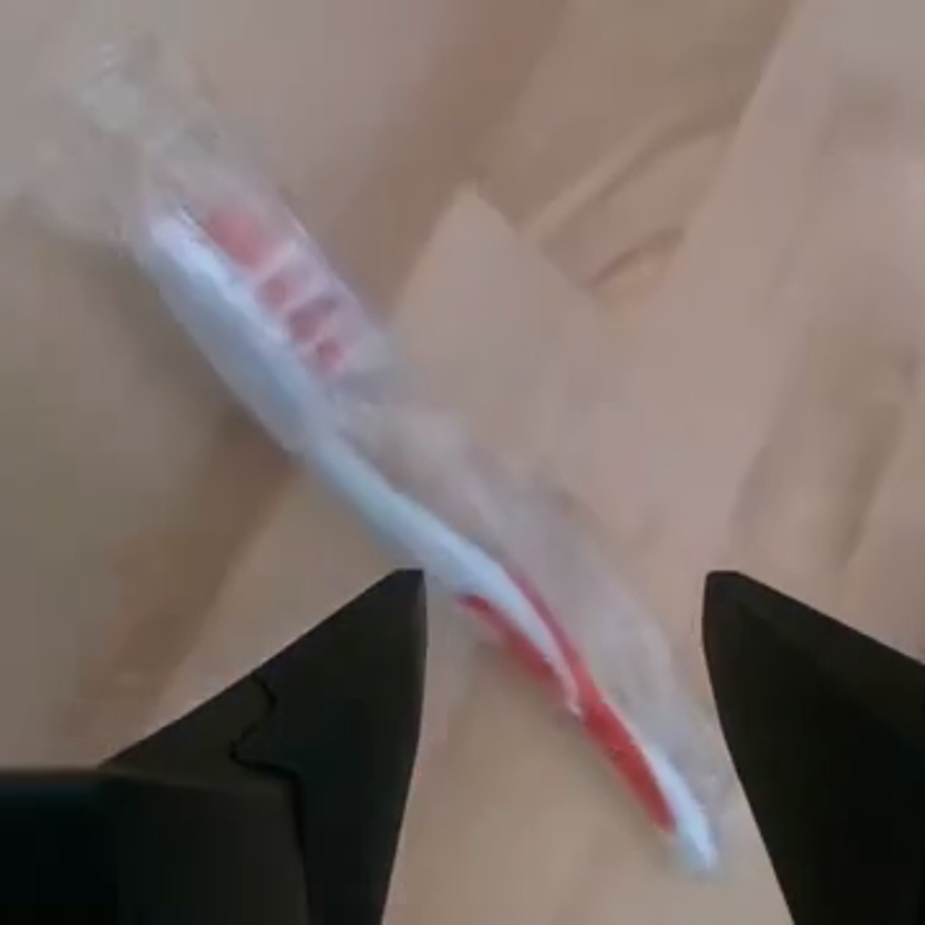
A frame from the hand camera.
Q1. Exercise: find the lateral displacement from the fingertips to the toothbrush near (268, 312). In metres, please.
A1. To line the gripper up with the toothbrush near (268, 312), it needs to move 0.043 m to the left.

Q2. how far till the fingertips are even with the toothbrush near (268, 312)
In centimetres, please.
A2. The remaining forward travel before the fingers are even with the toothbrush near (268, 312) is 2.5 cm.

